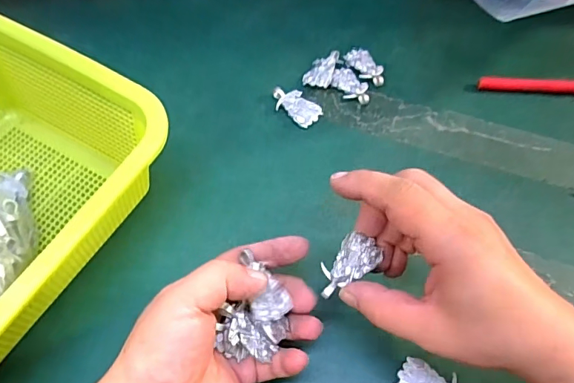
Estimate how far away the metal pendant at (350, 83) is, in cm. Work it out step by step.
Endpoints: (334, 71), (369, 101)
Real size ≈ 3.9 cm
Size in the image = √((369 − 334)² + (101 − 71)²) = 46 px
Focal length ≈ 450 px
Distance = focal length × real size ÷ size in the image = 450 × 3.9 ÷ 46 = 38.2 cm
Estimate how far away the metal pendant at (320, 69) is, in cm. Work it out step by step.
Endpoints: (335, 50), (321, 88)
Real size ≈ 3.4 cm
Size in the image = √((335 − 321)² + (88 − 50)²) = 40 px
Distance = focal length × real size ÷ size in the image = 450 × 3.4 ÷ 40 = 38.2 cm
